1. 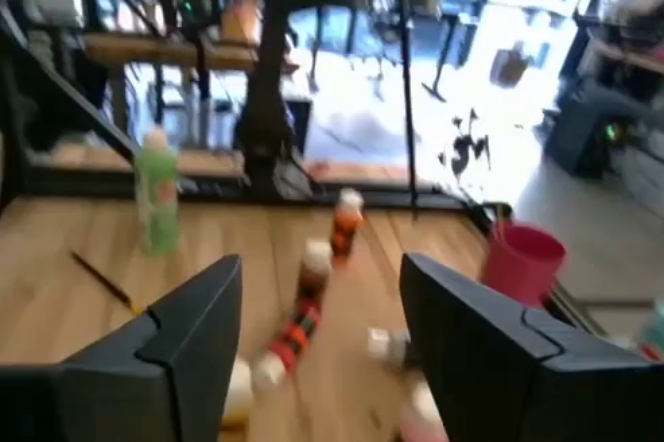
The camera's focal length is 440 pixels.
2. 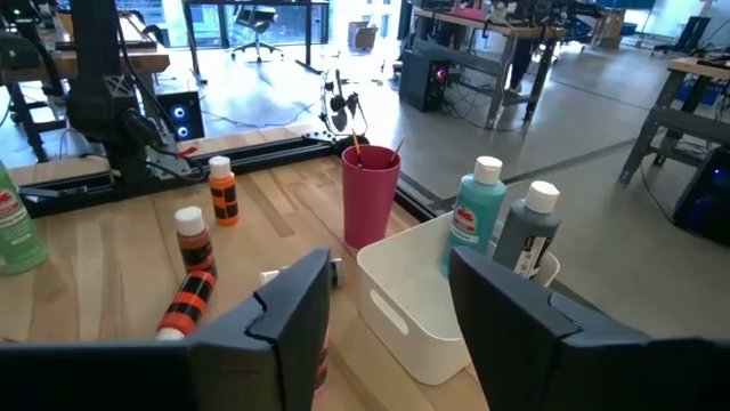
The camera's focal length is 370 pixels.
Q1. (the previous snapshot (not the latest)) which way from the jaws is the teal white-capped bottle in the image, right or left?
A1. left

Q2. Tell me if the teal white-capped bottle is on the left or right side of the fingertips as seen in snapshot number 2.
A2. right

